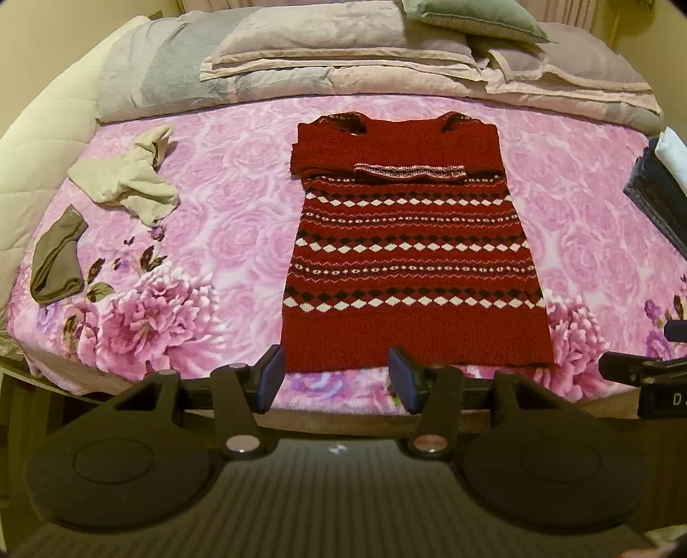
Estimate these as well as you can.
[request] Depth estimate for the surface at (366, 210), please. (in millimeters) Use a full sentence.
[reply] Looking through the camera, the surface at (366, 210) is about 546 mm away.
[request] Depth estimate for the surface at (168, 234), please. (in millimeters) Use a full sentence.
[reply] Looking through the camera, the surface at (168, 234) is about 574 mm away.
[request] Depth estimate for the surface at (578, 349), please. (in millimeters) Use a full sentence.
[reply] Looking through the camera, the surface at (578, 349) is about 390 mm away.
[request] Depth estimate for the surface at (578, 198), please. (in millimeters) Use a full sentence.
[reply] Looking through the camera, the surface at (578, 198) is about 539 mm away.
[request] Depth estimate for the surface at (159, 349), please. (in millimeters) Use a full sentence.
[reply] Looking through the camera, the surface at (159, 349) is about 452 mm away.
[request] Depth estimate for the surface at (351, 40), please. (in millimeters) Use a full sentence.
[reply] Looking through the camera, the surface at (351, 40) is about 657 mm away.
